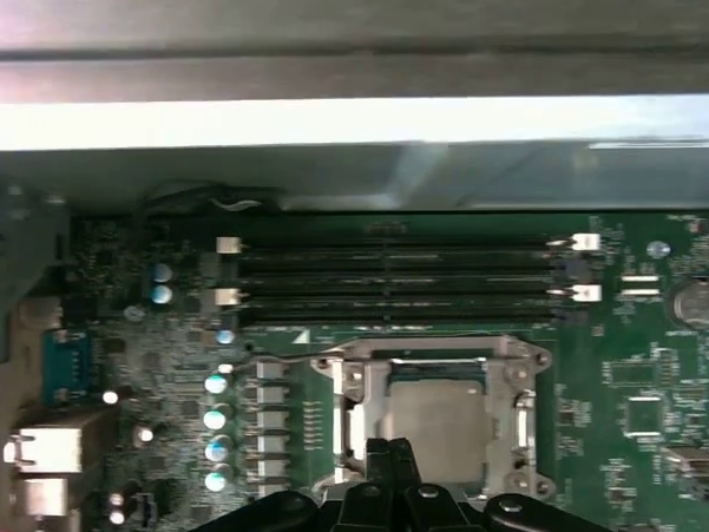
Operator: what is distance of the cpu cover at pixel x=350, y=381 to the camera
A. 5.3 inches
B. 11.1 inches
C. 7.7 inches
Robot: C
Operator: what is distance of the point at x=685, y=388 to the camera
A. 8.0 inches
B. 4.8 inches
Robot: A
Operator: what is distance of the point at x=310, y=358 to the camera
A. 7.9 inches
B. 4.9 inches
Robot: A
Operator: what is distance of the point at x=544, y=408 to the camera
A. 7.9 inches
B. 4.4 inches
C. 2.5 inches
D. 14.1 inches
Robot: A
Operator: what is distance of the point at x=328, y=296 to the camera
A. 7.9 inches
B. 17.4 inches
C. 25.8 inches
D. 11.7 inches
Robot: A
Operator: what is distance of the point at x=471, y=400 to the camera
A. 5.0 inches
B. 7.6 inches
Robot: B
